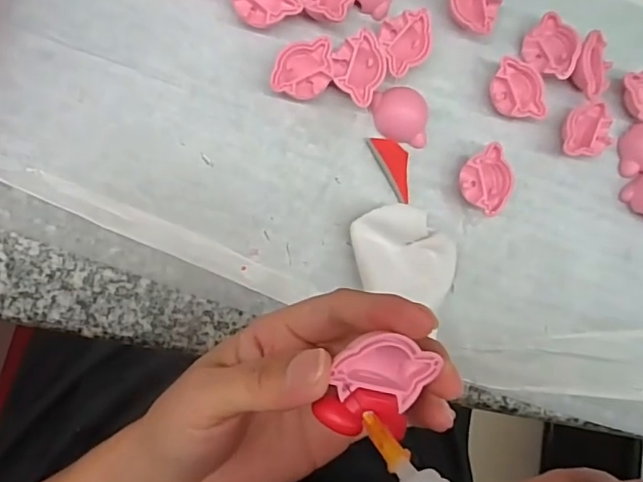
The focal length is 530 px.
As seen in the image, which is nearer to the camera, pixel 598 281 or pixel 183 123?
pixel 183 123

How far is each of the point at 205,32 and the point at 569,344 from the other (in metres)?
0.26

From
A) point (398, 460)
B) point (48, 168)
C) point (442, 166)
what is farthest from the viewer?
point (442, 166)

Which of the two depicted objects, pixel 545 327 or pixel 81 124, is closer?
pixel 81 124

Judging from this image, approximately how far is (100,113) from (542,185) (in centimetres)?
23.8

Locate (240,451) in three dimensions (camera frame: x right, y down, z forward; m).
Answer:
(-0.032, 0.082, 0.205)

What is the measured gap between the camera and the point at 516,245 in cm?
29.6

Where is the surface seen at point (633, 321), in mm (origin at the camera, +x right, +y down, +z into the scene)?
(178, 46, 306)

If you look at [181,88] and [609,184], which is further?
[609,184]

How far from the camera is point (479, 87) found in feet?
0.97

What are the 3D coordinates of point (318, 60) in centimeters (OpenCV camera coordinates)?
(-0.2, -9.2, 26.9)

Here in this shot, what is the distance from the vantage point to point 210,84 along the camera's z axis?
10.46 inches

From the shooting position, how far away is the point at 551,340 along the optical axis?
296mm

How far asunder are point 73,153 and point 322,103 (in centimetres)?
12.6

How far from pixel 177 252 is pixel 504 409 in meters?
0.20

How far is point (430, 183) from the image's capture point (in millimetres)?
288

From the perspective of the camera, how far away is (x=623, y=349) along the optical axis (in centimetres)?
30.5

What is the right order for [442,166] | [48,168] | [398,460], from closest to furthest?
[398,460]
[48,168]
[442,166]

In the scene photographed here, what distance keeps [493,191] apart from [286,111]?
0.387 ft

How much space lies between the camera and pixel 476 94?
29.5 centimetres

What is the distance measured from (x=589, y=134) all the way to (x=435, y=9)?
110 mm

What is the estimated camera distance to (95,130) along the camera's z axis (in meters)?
0.25

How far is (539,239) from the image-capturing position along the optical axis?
0.30 metres
